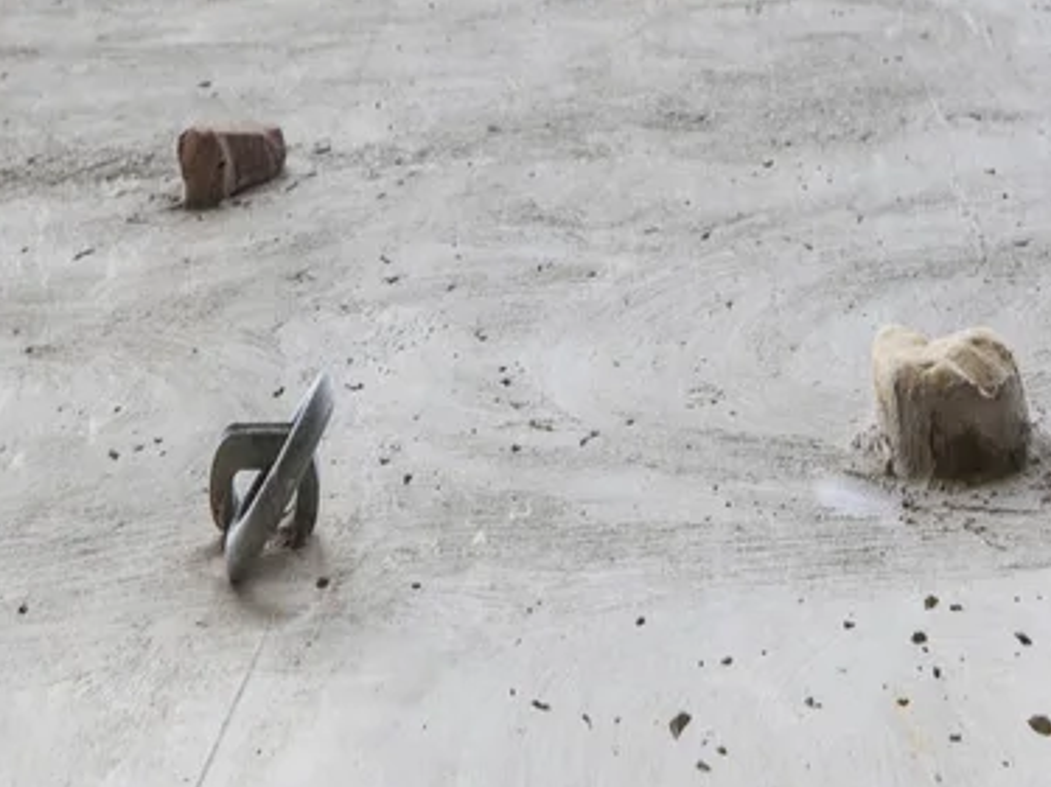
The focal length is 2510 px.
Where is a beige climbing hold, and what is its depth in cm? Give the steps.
Pixel: (951, 404)
Opposite edges: (878, 337), (1018, 469)
Span in the image = sqrt((1018 - 878)^2 + (469 - 337)^2) = 192 px
Actual span: about 8.0 cm
Distance from the camera = focal length * actual span / span in the image = 2510 * 8.0 / 192 = 104.6 cm
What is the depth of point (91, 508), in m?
1.065
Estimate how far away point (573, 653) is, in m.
0.964
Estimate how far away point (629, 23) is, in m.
1.513
